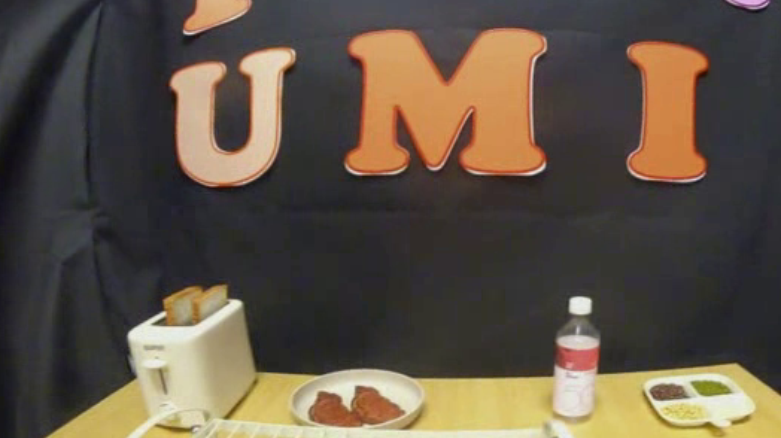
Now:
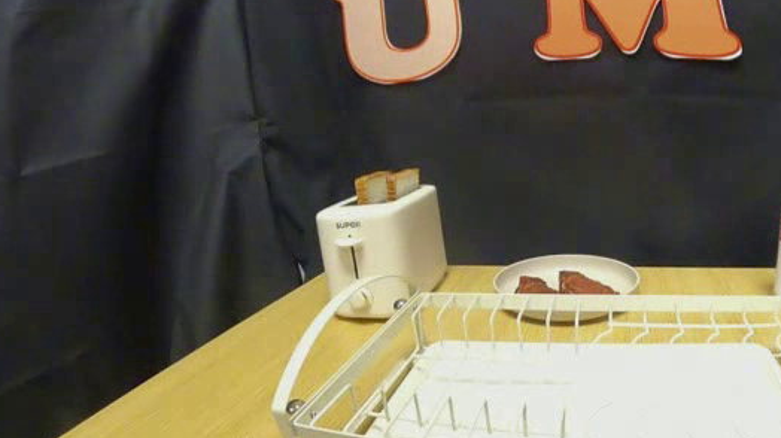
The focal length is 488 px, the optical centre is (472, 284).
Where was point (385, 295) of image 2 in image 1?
[188, 416]
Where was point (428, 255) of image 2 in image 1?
[234, 369]
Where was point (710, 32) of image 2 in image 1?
[515, 146]
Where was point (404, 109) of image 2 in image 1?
[224, 213]
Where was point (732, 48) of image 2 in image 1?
[535, 163]
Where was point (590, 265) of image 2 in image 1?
[383, 381]
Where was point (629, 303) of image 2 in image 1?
[393, 435]
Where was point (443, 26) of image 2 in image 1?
[264, 130]
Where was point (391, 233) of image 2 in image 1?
[193, 356]
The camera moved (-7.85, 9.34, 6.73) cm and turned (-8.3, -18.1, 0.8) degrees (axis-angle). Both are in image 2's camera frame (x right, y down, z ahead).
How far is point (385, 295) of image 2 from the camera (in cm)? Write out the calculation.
Same point in image 1: (188, 416)
Lens distortion: too large to triangulate
Estimated depth ≈ 60.4 cm
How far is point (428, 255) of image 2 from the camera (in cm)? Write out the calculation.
Same point in image 1: (234, 369)
Lens distortion: too large to triangulate
Estimated depth ≈ 68.1 cm
